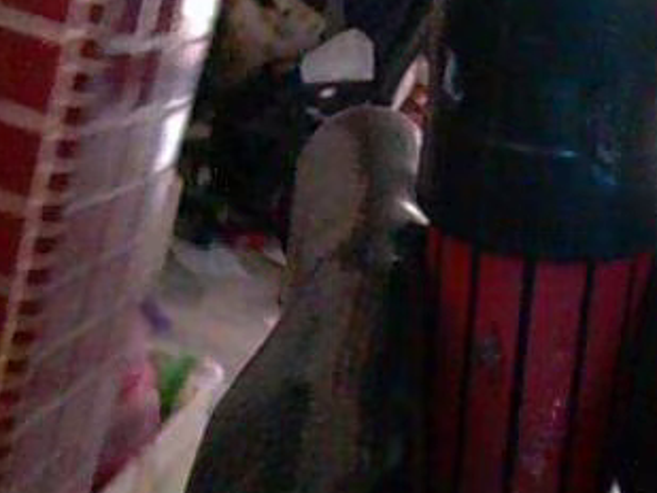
the surface at (560, 379) distance from viewpoint (inches) ... 3
the surface at (160, 77) distance from lens (inches) ... 21
depth diff the surface at (49, 100) - the surface at (602, 168) (inches) ... 16
